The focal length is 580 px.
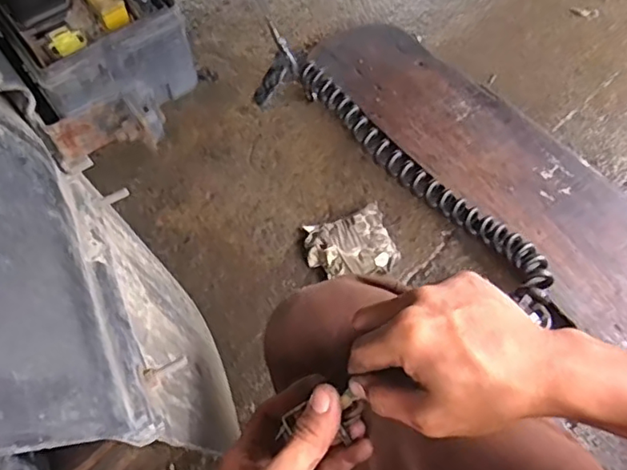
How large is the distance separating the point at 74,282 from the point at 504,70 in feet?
3.530

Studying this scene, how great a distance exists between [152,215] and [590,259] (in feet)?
2.262

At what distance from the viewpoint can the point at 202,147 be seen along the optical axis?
40.19 inches

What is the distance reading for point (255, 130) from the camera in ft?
3.451

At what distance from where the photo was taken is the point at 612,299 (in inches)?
32.84

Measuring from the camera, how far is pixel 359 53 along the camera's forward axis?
3.616 ft

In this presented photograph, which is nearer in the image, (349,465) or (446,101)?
(349,465)

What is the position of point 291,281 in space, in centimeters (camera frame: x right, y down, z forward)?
(-3.3, 7.0, 87.8)

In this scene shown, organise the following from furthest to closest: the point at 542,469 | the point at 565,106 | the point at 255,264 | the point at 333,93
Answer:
the point at 565,106
the point at 255,264
the point at 333,93
the point at 542,469

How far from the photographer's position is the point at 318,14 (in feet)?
4.157

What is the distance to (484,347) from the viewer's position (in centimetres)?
31.5

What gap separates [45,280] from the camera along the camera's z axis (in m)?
0.280

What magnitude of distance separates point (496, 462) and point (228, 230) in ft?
2.051

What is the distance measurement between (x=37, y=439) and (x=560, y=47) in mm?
1320

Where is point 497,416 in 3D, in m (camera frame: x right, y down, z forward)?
(0.101, 0.099, 0.313)

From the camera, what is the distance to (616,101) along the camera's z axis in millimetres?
1170

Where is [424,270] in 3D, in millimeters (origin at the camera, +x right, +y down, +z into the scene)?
(177, 55, 908)

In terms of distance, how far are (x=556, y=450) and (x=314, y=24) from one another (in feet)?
3.496

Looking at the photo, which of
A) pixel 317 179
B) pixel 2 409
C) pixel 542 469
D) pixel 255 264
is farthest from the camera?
pixel 317 179

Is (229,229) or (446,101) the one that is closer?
(229,229)

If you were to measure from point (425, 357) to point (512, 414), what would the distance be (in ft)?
0.181

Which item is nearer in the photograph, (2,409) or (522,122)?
(2,409)

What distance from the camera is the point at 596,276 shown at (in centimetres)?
85.4
